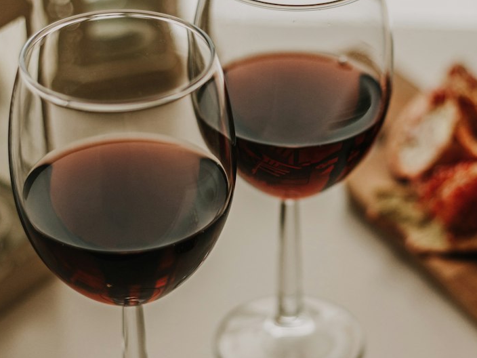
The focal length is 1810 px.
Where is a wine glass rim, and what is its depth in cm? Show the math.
Position in the image: (116, 105)
Endpoints: (18, 66), (217, 62)
Size in the image = √((217 - 18)² + (66 - 62)²) = 199 px
True size ≈ 6.8 cm
Depth = focal length · true size / size in the image = 1810 · 6.8 / 199 = 61.8 cm
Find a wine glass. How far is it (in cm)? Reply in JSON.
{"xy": [127, 222], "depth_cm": 63.5}
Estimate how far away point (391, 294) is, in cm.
79.4
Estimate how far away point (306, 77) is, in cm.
73.7
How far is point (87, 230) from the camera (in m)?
0.63
